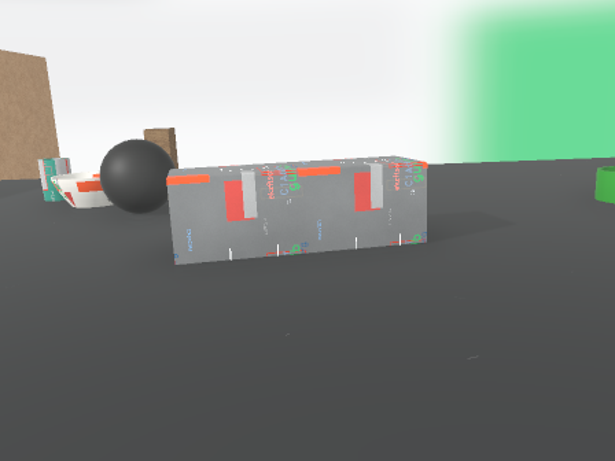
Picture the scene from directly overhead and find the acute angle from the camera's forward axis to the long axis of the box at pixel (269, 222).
Around 79 degrees.
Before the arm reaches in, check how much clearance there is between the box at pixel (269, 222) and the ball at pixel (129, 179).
Around 12.0 cm.
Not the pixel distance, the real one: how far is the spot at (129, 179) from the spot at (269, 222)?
Around 19.9 cm.
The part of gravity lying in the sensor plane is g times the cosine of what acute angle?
Around 12 degrees.
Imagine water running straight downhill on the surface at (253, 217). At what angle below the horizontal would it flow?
Around 90 degrees.
